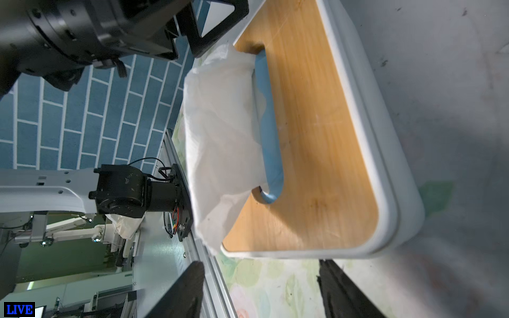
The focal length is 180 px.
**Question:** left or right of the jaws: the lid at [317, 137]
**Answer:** right

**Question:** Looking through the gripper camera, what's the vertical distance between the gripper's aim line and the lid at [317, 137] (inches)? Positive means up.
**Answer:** +2.3

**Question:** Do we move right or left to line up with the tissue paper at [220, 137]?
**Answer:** left

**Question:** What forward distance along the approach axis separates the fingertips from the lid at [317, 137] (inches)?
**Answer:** 1.0

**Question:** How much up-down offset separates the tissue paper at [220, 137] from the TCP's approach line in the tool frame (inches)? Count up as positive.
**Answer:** +2.1

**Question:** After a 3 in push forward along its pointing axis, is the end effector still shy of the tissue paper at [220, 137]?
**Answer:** nope

